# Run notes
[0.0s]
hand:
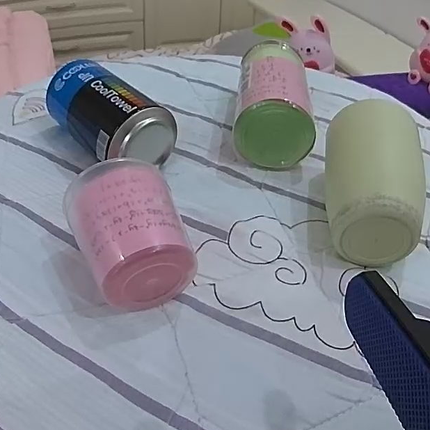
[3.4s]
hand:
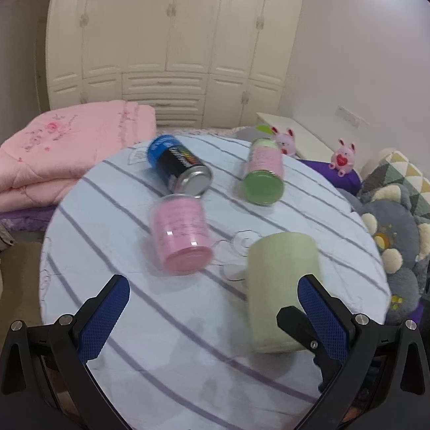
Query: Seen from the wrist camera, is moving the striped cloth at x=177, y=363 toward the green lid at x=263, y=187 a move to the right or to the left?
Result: right
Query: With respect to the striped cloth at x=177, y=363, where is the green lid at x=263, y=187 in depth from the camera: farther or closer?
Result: farther
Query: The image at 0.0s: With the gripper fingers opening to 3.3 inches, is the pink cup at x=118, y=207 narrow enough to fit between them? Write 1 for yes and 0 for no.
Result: 1
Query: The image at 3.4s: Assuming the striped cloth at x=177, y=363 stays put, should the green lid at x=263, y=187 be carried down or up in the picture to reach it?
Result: down
